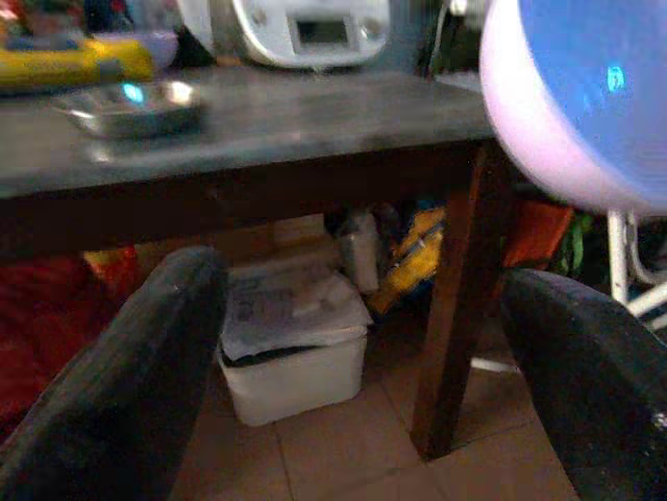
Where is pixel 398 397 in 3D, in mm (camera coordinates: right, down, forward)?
(144, 346, 980)

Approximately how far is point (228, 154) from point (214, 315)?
0.31 m

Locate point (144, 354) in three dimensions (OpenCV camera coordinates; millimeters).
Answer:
(-29, 16, 63)

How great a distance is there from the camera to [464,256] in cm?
56.7

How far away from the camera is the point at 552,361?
0.08 metres

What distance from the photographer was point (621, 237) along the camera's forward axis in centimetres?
67.4

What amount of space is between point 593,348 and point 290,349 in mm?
816

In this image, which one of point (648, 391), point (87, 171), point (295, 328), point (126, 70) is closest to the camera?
point (648, 391)

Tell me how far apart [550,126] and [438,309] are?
0.52m

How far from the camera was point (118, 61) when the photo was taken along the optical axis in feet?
1.98

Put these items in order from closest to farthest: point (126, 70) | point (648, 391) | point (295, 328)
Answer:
point (648, 391)
point (126, 70)
point (295, 328)

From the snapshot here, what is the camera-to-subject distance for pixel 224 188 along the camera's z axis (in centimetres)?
39.6

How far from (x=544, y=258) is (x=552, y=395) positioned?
3.370ft

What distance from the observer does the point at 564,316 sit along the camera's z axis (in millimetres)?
77

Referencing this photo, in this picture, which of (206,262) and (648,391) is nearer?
(648,391)

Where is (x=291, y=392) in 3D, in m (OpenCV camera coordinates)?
(-0.099, 0.313, 0.913)

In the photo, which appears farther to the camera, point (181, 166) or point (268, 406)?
point (268, 406)

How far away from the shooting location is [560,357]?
7.8 centimetres

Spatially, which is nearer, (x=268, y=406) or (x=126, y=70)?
(x=126, y=70)

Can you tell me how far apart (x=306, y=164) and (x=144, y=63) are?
0.39m

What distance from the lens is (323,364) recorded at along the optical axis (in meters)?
0.89

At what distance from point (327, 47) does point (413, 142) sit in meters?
0.39

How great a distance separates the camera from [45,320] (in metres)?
0.58
